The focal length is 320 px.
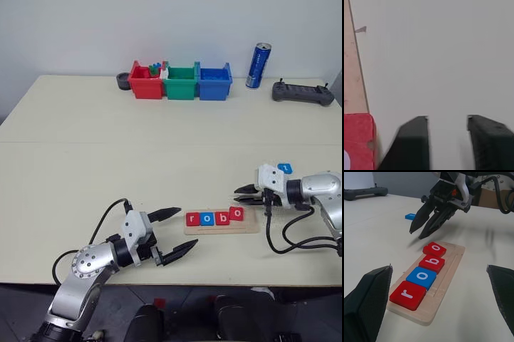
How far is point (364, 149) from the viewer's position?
0.109 m

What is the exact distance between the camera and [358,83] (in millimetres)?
136

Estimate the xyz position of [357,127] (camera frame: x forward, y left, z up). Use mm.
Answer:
(112, 26, -15)

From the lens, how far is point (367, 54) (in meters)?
0.147

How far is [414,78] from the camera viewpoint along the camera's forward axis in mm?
147

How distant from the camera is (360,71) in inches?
5.55

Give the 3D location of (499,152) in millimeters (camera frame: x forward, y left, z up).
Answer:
(75, -17, -16)

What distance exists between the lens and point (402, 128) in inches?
3.53

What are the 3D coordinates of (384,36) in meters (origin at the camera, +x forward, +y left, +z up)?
(0.154, 0.022, 0.023)

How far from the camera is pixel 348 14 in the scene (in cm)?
15.3

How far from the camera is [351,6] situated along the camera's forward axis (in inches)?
6.20

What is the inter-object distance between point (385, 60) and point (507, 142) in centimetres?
8.4

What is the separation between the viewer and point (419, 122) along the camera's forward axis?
0.313ft
